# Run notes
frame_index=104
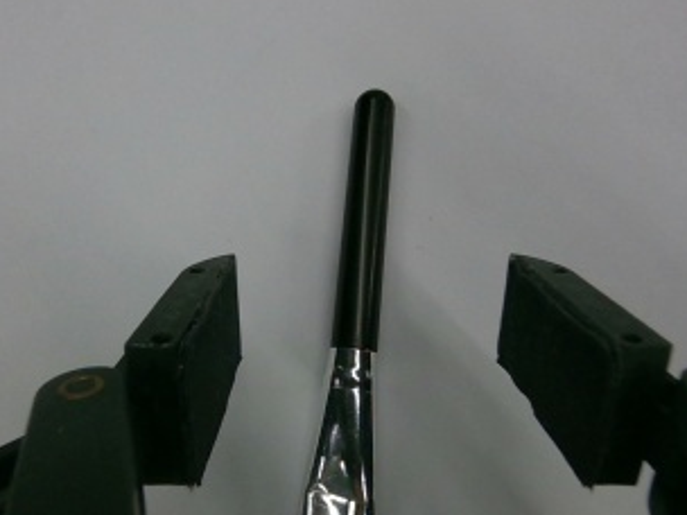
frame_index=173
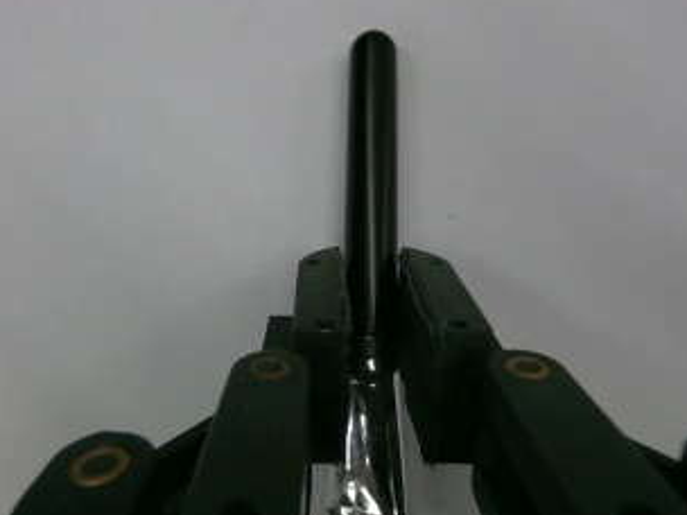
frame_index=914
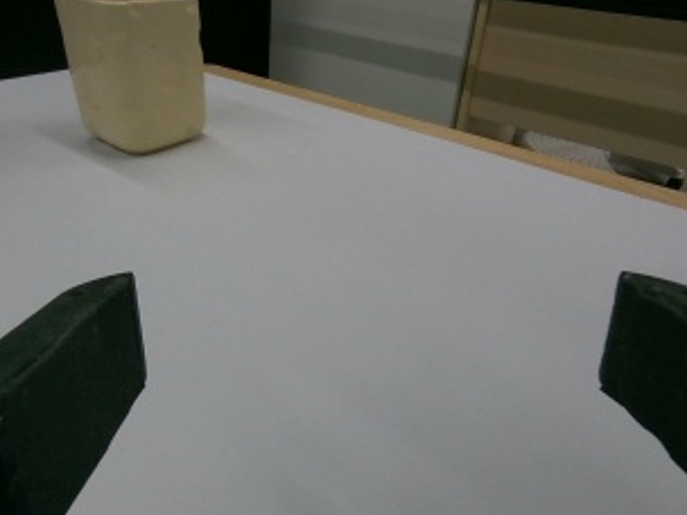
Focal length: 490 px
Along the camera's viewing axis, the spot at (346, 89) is 68 inches out.
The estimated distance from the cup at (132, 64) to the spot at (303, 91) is 11 inches.
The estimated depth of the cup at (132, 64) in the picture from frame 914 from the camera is 13 inches.
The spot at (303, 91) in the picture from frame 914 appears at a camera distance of 23 inches.
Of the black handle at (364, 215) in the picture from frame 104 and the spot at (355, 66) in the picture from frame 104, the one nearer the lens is the black handle at (364, 215) in the picture from frame 104.
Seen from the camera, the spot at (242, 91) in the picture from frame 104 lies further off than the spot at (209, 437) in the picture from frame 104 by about 3 inches.
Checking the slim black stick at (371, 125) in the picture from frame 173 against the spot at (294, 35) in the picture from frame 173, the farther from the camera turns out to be the spot at (294, 35) in the picture from frame 173.
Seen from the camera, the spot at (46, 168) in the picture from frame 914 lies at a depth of 14 inches.
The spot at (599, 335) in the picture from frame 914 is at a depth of 9 inches.
